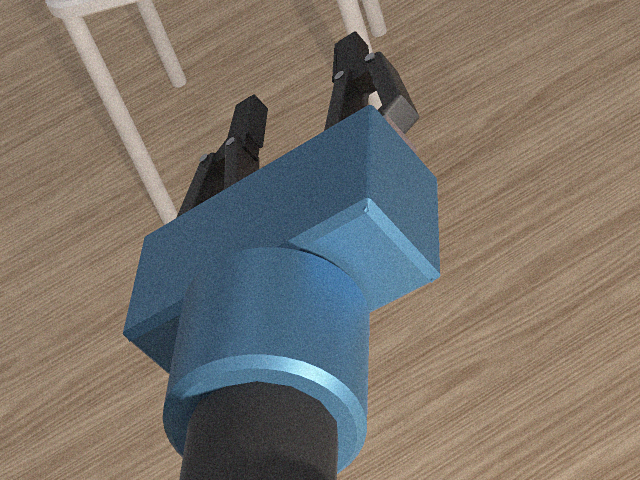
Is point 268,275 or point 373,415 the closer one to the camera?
point 268,275

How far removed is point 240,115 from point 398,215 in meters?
0.151

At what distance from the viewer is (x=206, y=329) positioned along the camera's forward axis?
1.350 feet

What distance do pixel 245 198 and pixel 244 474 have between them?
0.440 ft

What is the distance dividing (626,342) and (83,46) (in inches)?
33.89

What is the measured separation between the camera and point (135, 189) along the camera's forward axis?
7.284 ft

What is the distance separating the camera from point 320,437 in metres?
0.393

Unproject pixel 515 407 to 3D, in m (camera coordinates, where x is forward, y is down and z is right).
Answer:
(1.698, 0.218, 0.255)

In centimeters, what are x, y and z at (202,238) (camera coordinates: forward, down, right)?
(47.8, -0.1, -4.3)

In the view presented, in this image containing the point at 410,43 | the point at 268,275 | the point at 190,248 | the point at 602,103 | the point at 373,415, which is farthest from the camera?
the point at 410,43

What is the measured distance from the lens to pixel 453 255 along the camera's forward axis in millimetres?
1916

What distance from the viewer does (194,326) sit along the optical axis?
1.372 ft

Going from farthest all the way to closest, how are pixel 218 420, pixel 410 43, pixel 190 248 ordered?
pixel 410 43 → pixel 190 248 → pixel 218 420

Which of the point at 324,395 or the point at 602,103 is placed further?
the point at 602,103

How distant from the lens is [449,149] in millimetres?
2078

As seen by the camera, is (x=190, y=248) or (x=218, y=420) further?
(x=190, y=248)

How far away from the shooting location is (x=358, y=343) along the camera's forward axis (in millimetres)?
423

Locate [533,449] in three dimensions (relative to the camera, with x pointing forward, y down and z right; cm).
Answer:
(164.6, 26.5, 27.0)

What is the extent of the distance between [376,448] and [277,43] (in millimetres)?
954

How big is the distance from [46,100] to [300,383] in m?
2.165

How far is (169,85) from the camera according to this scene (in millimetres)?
2405

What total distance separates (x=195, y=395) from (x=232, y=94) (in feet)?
6.424

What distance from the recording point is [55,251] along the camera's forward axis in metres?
2.163
